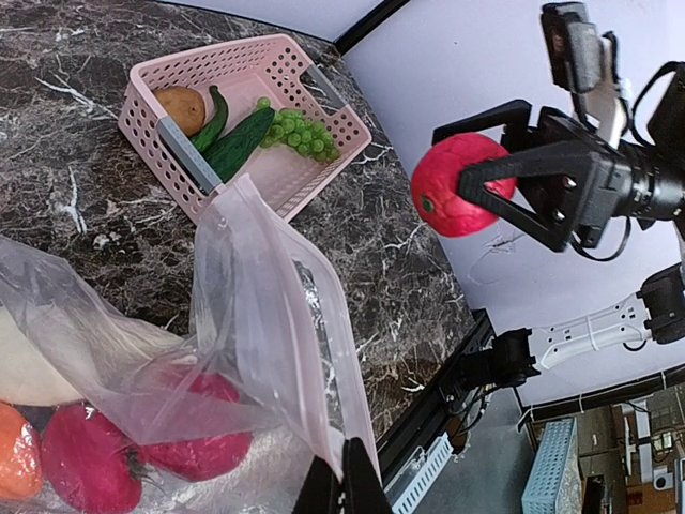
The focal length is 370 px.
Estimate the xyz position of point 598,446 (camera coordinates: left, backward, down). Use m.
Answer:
(-3.338, -3.351, 2.354)

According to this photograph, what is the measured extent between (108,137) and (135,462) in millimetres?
306

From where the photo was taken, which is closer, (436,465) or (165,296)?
(165,296)

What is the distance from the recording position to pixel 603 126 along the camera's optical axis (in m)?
0.178

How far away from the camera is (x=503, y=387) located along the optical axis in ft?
1.743

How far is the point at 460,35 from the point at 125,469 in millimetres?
872

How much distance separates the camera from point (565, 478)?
1.923ft

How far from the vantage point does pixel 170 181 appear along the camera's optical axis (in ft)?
1.083

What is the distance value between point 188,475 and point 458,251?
72.8cm

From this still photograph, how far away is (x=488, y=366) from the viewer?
1.836 ft

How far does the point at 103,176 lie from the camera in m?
0.301

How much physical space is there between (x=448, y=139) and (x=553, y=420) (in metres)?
0.835

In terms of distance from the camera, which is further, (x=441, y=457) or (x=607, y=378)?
(x=607, y=378)

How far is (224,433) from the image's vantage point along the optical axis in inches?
7.37

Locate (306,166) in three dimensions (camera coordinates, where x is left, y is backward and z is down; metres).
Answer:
(0.038, -0.516, -0.132)

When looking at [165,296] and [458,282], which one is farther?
[458,282]

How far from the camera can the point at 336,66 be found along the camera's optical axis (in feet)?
2.380

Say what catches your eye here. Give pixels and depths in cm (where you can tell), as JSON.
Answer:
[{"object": "zip-top bag", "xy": [257, 321]}, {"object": "red tomato", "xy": [455, 198], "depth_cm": 20.0}]
